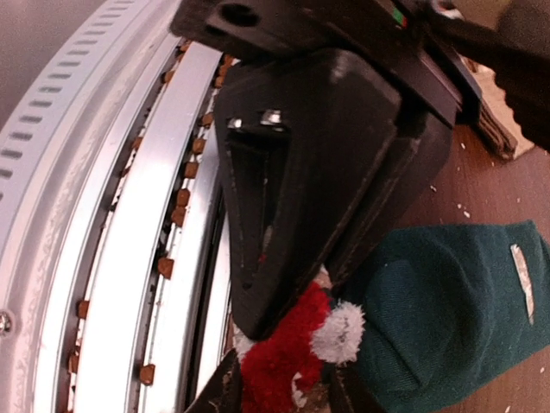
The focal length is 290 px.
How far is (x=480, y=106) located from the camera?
0.274 ft

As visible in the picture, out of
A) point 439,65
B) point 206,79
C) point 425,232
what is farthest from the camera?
point 206,79

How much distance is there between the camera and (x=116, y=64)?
13.8cm

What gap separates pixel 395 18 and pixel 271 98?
3.6cm

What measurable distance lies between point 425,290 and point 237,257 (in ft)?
0.256

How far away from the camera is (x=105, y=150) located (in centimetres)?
11.7

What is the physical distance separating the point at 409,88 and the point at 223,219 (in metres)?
0.087

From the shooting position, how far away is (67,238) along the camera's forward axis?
0.321ft

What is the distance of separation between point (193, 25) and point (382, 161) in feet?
0.196

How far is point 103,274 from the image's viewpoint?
97 millimetres

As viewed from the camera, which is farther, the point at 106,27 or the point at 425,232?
the point at 106,27

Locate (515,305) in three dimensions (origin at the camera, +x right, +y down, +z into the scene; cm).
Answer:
(13.0, 5.4, 11.6)

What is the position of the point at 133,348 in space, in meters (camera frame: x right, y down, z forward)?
(-0.051, 0.051, 0.089)

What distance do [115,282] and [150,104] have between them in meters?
0.092

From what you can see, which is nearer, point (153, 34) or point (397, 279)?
point (397, 279)

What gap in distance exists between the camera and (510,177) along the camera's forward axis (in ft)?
0.568

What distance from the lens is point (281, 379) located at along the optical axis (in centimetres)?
7.4

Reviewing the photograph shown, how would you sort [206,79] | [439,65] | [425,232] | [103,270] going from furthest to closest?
[206,79] → [425,232] → [103,270] → [439,65]

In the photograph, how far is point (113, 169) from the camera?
0.115m

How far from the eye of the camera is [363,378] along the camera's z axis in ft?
0.292

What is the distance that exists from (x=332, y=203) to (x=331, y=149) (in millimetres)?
13

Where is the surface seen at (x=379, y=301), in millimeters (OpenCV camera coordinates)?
(39, 36, 101)

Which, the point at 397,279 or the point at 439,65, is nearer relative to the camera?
the point at 439,65
